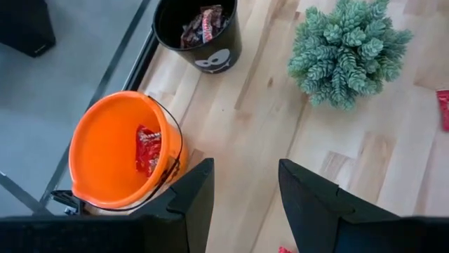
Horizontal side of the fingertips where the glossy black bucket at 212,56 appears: left
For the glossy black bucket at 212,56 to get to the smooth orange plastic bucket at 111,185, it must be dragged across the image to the left.
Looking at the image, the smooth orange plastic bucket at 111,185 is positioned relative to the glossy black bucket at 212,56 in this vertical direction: down.
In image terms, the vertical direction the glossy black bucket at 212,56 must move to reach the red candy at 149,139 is down.
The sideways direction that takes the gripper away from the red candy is right.
